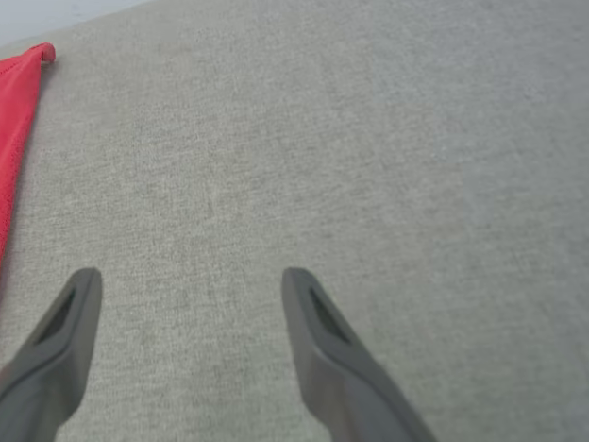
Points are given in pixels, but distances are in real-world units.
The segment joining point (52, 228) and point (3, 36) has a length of 417 millimetres.
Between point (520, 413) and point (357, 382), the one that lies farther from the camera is point (520, 413).
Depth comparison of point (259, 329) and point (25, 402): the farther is point (259, 329).
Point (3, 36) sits 481 millimetres from the camera.
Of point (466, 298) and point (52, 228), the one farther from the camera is point (52, 228).
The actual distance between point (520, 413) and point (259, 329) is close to 84 millimetres.
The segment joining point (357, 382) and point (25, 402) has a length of 55 millimetres.
